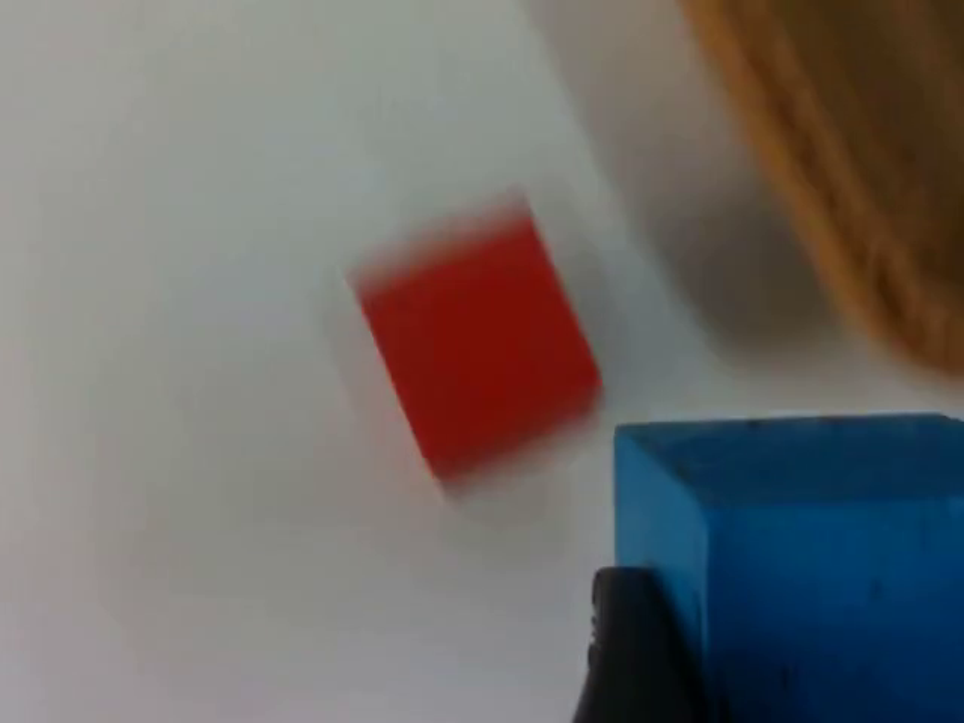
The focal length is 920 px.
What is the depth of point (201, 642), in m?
0.260
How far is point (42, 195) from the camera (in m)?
0.278
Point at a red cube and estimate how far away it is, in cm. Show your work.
Pixel: (479, 350)
Opposite edges: (391, 383), (570, 304)
Apparent size = √((570 - 391)² + (383 - 304)²) = 196 px
Real size ≈ 4.6 cm
Distance = focal length × real size / apparent size = 920 × 4.6 / 196 = 21.6 cm
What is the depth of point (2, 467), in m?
0.270
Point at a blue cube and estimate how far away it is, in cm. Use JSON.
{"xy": [814, 559], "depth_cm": 9.2}
